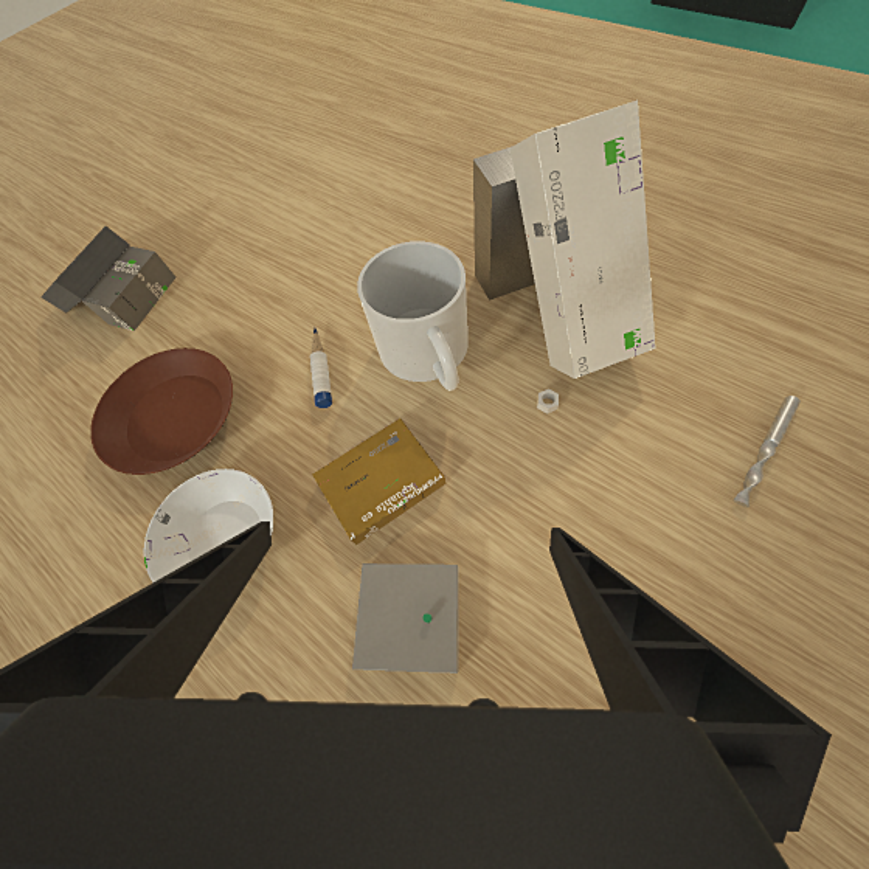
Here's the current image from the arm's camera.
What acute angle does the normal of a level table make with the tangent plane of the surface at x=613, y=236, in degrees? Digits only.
38

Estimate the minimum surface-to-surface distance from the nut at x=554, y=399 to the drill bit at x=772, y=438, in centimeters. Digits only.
13.6

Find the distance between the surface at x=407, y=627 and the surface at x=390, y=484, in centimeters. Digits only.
9.7

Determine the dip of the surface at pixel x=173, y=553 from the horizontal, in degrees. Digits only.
45

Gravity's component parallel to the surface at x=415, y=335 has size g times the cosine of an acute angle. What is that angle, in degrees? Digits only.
0

